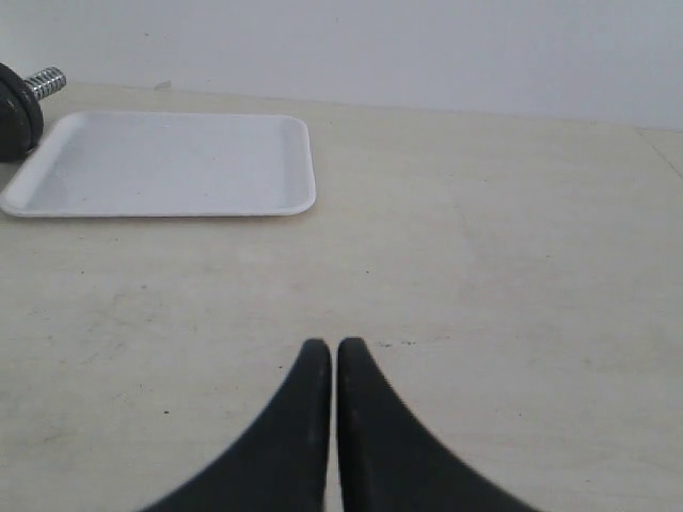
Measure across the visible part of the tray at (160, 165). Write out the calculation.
Physical size ≈ 26.5 cm
Opposite edges: (21, 164), (312, 164)
Apparent size = 312 - 21 = 291 px
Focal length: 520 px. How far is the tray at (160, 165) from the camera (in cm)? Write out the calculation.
Distance = focal length * physical size / apparent size = 520 * 26.5 / 291 = 47.4 cm
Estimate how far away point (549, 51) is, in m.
0.628
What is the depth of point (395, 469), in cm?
6.9
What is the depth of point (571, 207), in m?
0.506
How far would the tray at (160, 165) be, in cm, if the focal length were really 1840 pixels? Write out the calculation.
Distance = focal length * physical size / apparent size = 1840 * 26.5 / 291 = 167.6 cm
